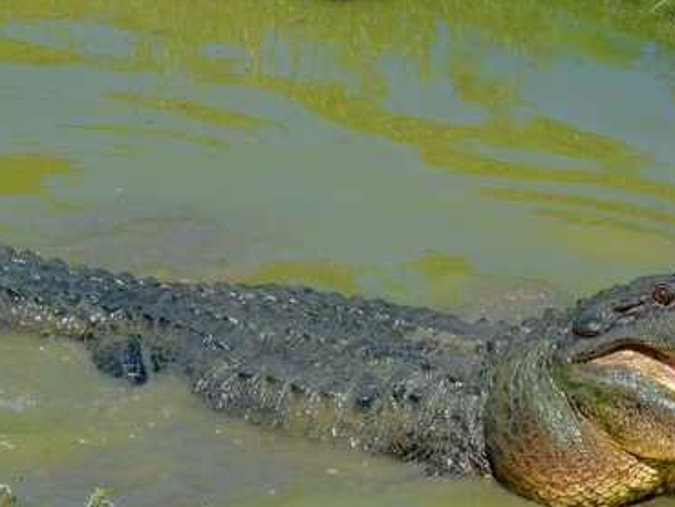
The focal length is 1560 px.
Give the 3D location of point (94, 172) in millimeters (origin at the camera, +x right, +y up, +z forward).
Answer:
(-1197, 395, 7678)

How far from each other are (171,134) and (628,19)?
3191 millimetres

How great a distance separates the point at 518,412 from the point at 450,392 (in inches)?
13.0

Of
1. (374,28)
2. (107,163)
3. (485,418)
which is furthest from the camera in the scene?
(374,28)

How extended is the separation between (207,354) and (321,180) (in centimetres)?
190

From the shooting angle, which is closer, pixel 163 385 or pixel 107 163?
pixel 163 385

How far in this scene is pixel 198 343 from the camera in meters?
5.98

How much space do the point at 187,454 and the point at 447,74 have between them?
3.98 meters

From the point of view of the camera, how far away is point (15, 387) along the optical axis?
5885 millimetres

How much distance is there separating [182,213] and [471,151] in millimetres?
1566

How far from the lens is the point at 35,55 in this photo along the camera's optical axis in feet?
29.3

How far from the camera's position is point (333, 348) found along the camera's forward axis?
587 cm

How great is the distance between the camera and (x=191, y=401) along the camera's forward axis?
588 cm

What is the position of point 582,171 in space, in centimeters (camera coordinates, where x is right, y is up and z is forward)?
(121, 41, 779)

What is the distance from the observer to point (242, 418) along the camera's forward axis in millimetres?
5799

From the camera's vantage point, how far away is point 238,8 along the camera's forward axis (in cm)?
961

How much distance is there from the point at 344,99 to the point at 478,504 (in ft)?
11.9

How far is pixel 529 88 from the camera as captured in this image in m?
8.73

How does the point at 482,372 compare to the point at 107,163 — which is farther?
the point at 107,163

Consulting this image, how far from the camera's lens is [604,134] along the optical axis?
818 centimetres

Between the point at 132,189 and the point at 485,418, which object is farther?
the point at 132,189

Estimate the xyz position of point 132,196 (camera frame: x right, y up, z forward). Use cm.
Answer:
(-98, 27, 749)

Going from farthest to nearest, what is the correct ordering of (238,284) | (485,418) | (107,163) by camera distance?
(107,163)
(238,284)
(485,418)
